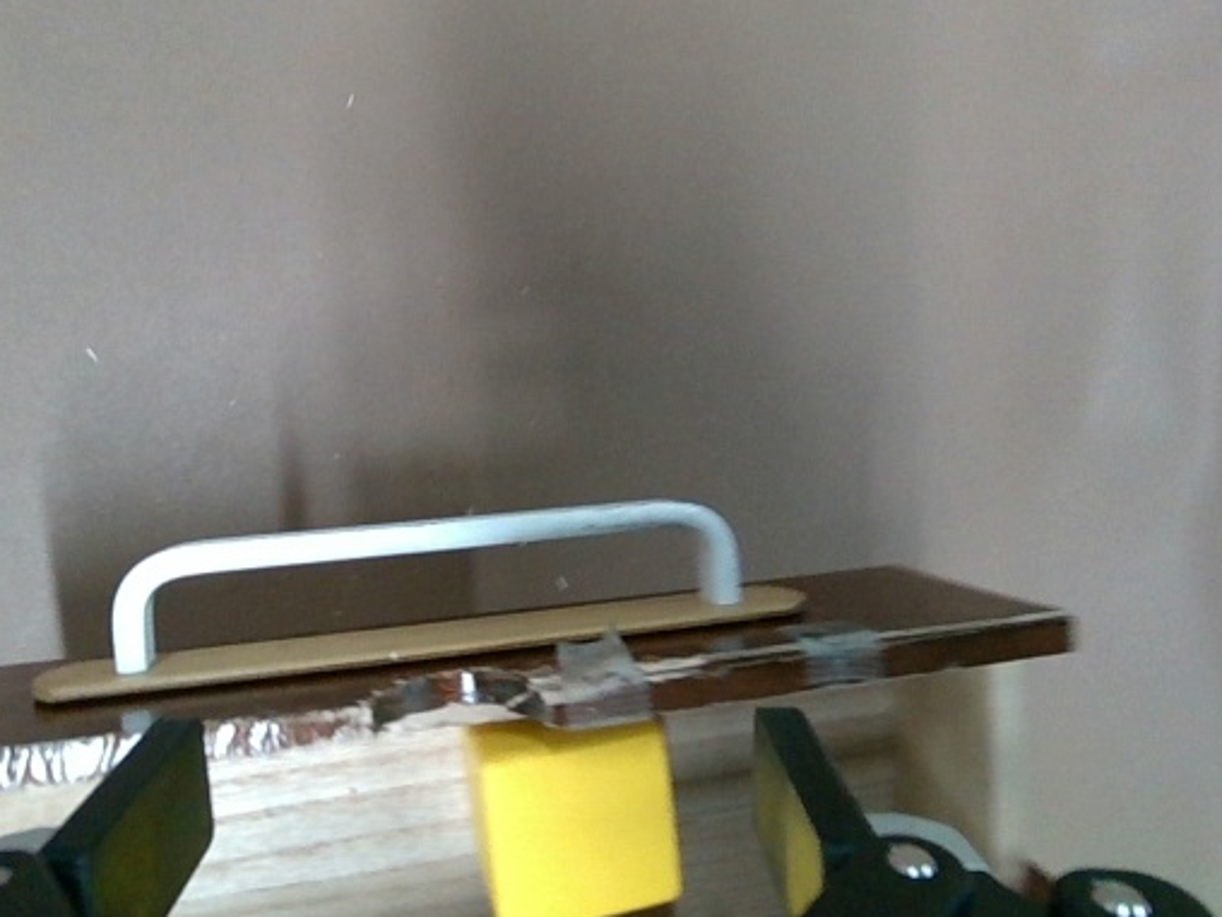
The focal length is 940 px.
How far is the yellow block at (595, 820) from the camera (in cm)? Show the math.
True span ≈ 5.3 cm
Edge pixels: (477, 836), (674, 810)
Span in the image = √((674 - 477)² + (836 - 810)²) = 199 px
Distance from the camera = focal length × true span / span in the image = 940 × 5.3 / 199 = 25.0 cm
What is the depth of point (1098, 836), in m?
0.48
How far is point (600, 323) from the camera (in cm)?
41.3
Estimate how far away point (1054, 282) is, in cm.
45.6
